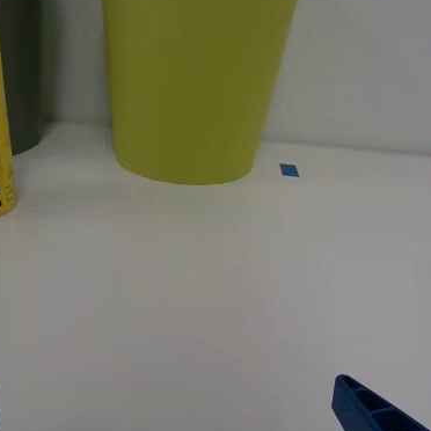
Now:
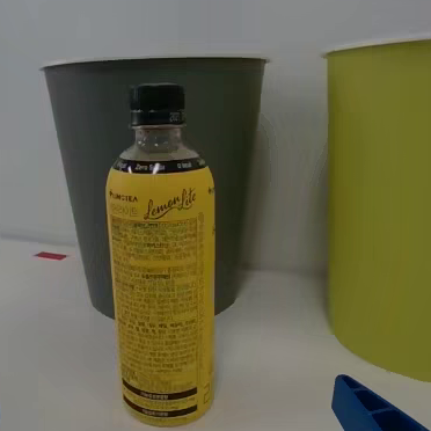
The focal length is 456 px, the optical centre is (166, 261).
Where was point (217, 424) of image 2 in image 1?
[19, 217]
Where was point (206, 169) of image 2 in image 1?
out of view
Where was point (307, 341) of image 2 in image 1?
[96, 166]
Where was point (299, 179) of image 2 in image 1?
[90, 34]
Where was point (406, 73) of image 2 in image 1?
out of view
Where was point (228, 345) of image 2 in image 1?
[31, 172]
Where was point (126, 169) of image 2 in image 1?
out of view
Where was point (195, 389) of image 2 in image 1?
out of view
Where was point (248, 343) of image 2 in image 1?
[48, 169]
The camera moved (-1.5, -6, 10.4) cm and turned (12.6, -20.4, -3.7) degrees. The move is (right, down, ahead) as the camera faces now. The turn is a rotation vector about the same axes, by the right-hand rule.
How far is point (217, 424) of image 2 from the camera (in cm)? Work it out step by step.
Match in image 1: (19, 217)
Lens distortion: small
With the camera's turn undone = (19, 217) rotated by (-12.6, 20.4, 3.7) degrees = (186, 315)
Parallax in y = 315 - 424 = -109 px
Pixels from centre = 315 - 261 = 54 px
Depth = (focal length * move down - pixels from centre * move ahead) / parallax = (456 * (-6) - 54 * 10.4) / (-109) = (-2736 - 561.6) / (-109) = -3297.6 / (-109) = 30.3 cm
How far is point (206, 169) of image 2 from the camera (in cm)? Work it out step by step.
Match in image 1: out of view, so can't triangulate
Estimated depth ≈ 25.2 cm
